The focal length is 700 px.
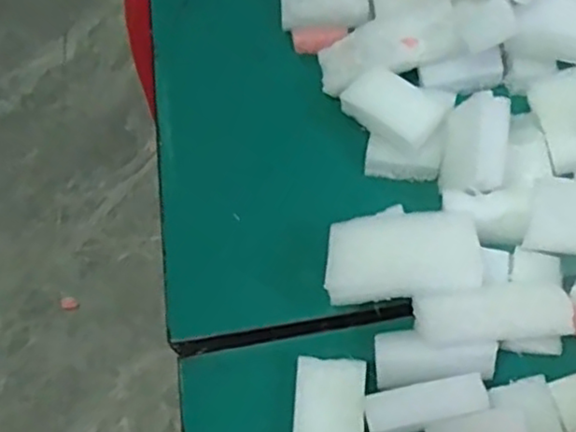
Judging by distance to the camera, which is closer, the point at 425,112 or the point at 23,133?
the point at 425,112

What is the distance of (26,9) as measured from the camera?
58.64 inches

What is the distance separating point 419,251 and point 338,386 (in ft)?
0.215

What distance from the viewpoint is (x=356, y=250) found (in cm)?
29.1

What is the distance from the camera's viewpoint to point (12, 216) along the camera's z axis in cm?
126.5

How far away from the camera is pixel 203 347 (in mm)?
319

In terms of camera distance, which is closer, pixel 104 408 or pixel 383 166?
pixel 383 166

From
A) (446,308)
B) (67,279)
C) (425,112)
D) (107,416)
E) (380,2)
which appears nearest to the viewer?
(446,308)

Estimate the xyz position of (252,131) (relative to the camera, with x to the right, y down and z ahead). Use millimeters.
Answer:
(-19, -46, 383)

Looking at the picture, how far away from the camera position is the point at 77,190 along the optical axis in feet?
4.192

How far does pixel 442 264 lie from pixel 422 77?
11.4 centimetres

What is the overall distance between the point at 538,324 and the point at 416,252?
5.7 cm

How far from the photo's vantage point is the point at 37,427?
1078 millimetres

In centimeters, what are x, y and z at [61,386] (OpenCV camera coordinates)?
(-35.1, 26.7, 111.3)

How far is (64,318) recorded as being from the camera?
1158mm

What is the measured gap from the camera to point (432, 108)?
331 mm

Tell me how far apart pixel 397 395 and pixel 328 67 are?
170mm

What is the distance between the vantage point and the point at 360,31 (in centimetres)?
36.0

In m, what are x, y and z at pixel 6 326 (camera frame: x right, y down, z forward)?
(-0.446, 0.176, 1.148)

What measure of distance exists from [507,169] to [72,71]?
1.225m

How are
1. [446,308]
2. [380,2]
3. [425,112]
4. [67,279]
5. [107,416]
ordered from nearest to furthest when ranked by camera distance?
[446,308] → [425,112] → [380,2] → [107,416] → [67,279]

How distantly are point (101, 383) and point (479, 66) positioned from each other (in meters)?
0.903

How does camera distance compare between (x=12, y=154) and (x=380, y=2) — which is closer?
(x=380, y=2)
